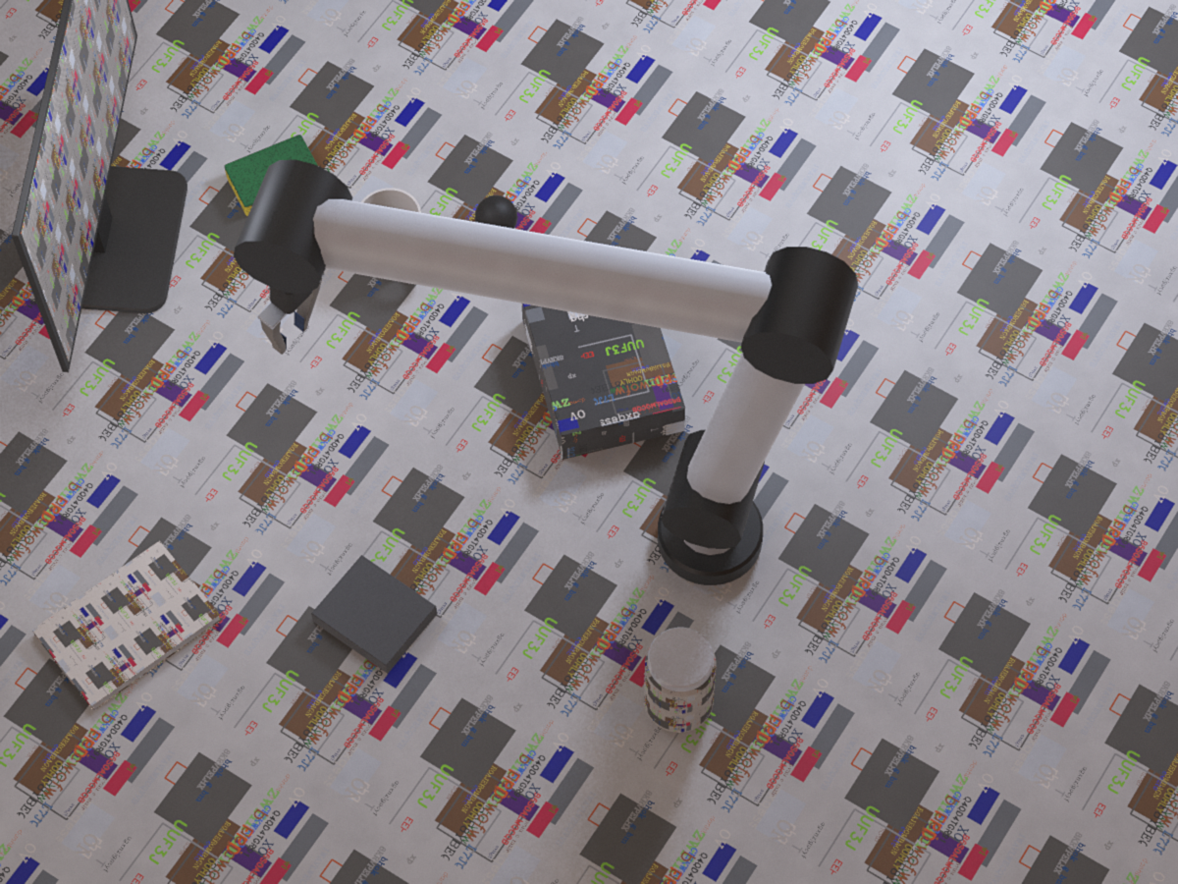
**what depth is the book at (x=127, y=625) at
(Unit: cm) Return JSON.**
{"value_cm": 332}

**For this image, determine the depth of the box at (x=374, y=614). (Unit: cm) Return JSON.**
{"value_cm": 331}

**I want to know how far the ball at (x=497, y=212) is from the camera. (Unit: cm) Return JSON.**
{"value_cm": 354}

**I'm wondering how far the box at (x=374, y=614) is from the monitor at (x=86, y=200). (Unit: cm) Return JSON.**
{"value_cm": 64}

